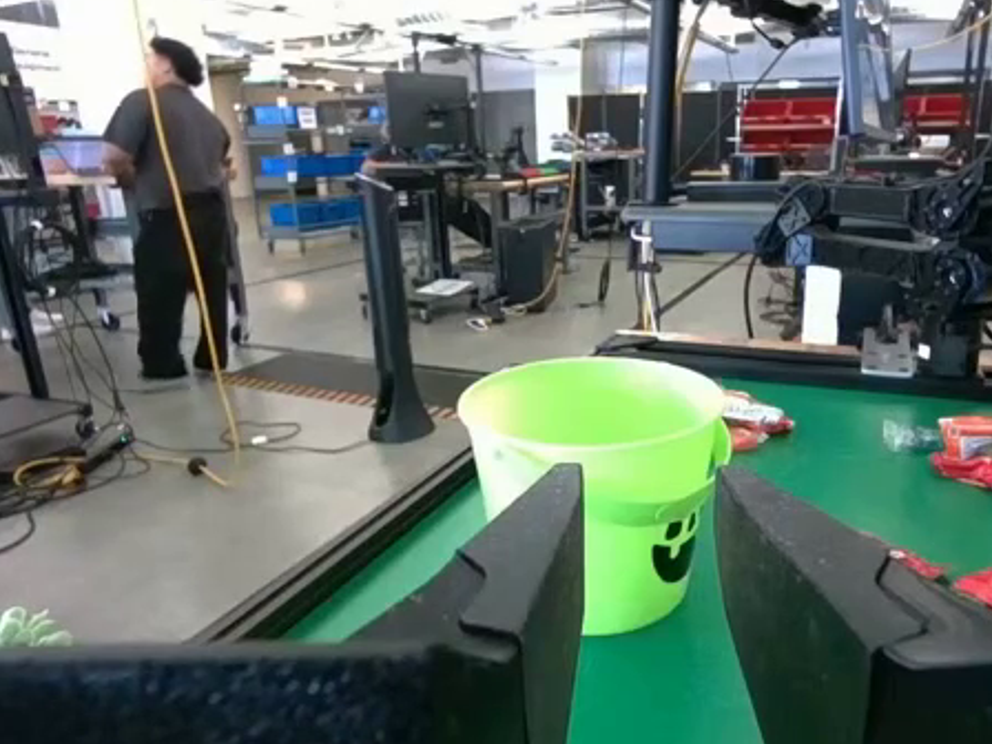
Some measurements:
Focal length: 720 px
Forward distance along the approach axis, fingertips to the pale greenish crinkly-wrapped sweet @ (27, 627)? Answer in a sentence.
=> That'd be 5.2 cm.
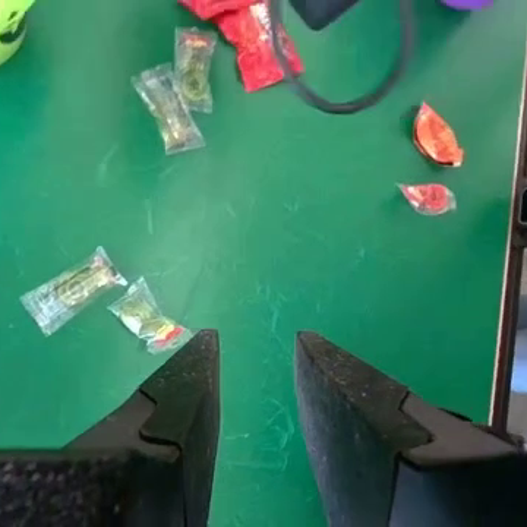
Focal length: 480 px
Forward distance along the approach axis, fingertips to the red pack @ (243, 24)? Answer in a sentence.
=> That'd be 40.5 cm.
